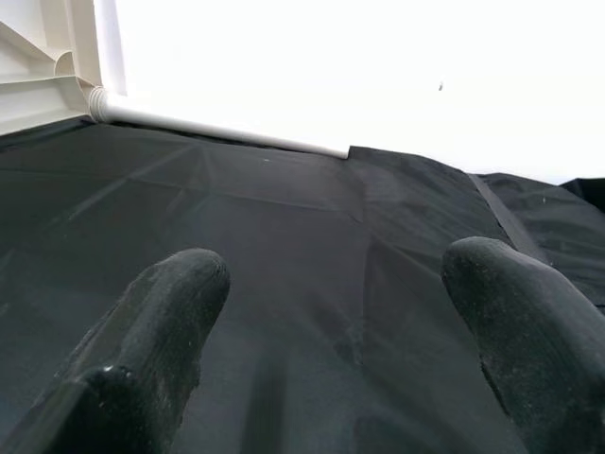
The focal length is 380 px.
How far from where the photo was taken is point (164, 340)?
0.217 ft

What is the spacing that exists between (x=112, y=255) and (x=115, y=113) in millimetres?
391

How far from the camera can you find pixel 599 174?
51.7 centimetres

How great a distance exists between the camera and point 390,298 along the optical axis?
232mm

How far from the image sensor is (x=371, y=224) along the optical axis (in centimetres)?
32.6

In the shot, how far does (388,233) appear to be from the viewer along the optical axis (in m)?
0.315

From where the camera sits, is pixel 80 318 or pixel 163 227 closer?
pixel 80 318

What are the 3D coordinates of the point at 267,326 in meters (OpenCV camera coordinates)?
(-0.019, 0.055, 0.199)

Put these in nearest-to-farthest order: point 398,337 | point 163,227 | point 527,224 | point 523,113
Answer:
point 398,337 → point 163,227 → point 527,224 → point 523,113

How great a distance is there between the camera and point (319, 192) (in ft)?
1.266

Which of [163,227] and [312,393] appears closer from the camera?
[312,393]

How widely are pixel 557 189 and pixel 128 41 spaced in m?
0.647

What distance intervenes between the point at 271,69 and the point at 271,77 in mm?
10

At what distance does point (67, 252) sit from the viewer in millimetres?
239

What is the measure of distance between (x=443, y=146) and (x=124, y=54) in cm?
49.7

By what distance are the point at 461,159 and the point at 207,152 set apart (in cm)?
35.4

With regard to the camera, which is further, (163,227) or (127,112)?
(127,112)

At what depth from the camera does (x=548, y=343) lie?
2.49 inches

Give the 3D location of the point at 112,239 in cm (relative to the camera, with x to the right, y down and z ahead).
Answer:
(-12.9, 1.2, 25.6)

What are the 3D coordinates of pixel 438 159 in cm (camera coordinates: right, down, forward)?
(19.5, -9.1, 55.1)

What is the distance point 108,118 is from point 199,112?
0.131 m

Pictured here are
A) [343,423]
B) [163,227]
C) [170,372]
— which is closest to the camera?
[170,372]

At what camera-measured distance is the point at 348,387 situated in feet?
0.568
